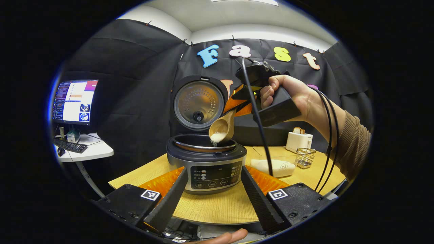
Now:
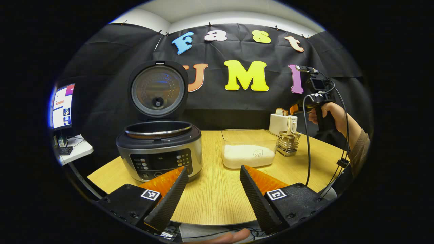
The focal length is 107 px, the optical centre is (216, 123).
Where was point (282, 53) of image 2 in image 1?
[301, 72]
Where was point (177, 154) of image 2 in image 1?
[232, 165]
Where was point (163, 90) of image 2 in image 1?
[204, 105]
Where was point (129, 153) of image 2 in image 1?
[190, 165]
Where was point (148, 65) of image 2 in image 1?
[192, 79]
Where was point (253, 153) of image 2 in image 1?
[280, 165]
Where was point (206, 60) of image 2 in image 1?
[232, 76]
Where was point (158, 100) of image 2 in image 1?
[200, 114]
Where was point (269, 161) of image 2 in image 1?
[290, 172]
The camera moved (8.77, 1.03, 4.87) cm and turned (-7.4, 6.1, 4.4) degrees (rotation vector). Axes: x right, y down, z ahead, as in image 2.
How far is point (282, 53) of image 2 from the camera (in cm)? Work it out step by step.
Match in image 1: (301, 72)
Lens distortion: too large to triangulate
Depth ≈ 56.5 cm
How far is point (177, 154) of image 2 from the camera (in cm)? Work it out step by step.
Match in image 1: (232, 165)
Lens distortion: too large to triangulate
Depth ≈ 17.7 cm
